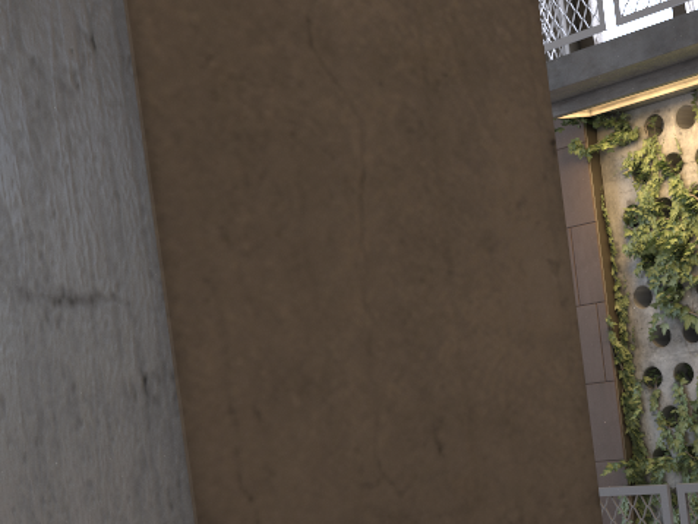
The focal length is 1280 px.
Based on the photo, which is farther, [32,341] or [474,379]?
[474,379]

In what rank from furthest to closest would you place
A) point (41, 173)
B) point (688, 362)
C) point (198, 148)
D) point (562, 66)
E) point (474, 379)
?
point (688, 362), point (562, 66), point (474, 379), point (41, 173), point (198, 148)

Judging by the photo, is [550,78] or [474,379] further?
[550,78]

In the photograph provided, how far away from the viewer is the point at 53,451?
1.15m

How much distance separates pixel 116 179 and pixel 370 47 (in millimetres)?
292

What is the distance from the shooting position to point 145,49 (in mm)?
1046

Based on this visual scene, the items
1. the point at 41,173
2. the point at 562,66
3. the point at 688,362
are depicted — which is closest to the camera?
the point at 41,173

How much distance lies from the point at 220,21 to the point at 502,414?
46cm

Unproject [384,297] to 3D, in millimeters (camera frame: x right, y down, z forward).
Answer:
(32, 33, 1178)

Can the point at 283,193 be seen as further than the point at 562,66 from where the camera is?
No

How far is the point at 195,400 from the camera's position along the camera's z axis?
3.34ft

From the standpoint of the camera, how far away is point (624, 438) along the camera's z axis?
313 inches

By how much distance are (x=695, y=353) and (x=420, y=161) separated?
6.80m

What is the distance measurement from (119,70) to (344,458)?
368 mm

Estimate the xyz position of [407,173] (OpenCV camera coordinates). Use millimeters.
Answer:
(56, -81, 1225)

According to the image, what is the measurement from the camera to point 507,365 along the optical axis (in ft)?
4.20

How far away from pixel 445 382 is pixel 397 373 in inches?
2.5

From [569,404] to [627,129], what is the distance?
6.99 meters

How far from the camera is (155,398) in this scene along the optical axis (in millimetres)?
1031

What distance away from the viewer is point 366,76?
1.21 metres

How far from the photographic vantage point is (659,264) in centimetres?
783

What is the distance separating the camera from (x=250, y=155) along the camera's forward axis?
1.10m

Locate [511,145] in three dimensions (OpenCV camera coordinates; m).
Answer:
(0.17, -0.12, 1.34)
